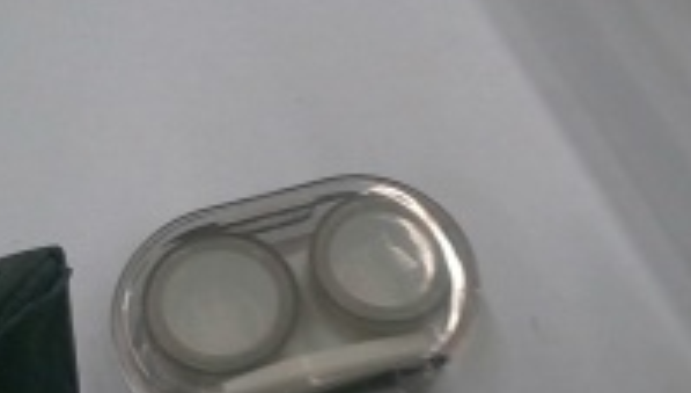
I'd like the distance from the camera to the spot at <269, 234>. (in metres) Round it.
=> 0.14 metres
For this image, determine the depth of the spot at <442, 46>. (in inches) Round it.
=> 7 inches
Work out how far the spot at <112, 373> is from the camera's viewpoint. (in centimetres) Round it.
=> 14 centimetres
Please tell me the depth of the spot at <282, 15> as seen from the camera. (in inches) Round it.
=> 7 inches
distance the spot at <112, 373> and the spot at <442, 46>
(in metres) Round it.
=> 0.11 metres
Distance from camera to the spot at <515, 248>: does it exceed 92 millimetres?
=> Yes
